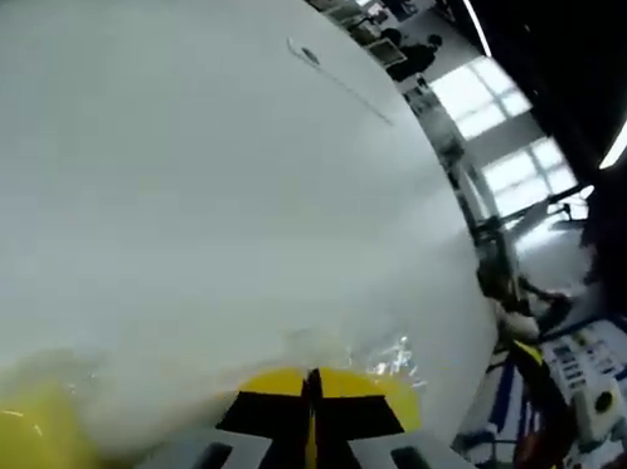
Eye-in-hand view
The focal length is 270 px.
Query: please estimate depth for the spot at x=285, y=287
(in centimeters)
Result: Roughly 15.7 centimeters.
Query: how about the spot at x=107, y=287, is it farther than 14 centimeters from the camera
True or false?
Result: False
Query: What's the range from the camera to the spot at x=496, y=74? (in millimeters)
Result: Approximately 3483 millimeters.
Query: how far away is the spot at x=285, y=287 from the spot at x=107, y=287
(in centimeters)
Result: About 10.0 centimeters.
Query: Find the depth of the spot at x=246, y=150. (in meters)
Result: I'd say 0.178 meters.
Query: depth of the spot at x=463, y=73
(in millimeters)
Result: That's 3907 millimeters.
